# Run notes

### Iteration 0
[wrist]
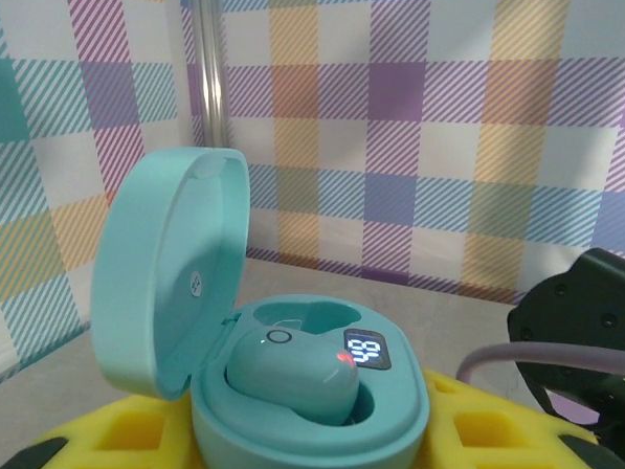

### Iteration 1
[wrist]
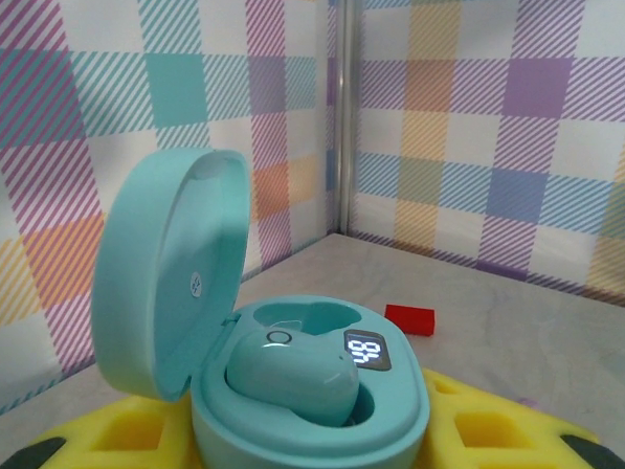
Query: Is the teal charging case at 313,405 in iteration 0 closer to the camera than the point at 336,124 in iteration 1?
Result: Yes.

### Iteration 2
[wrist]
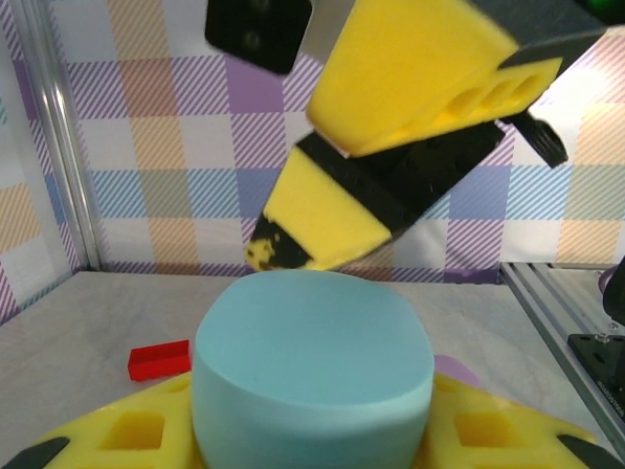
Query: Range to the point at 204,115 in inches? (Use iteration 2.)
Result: 26.2 inches.
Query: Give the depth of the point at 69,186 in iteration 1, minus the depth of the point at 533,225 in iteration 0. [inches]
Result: -7.7 inches.
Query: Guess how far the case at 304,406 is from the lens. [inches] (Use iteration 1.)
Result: 2.3 inches.
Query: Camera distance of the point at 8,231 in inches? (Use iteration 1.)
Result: 15.9 inches.
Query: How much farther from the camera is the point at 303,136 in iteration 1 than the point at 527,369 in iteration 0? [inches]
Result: 22.6 inches.
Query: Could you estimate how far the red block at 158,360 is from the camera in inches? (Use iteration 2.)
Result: 17.2 inches.
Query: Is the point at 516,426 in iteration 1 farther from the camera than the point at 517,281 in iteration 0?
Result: No.
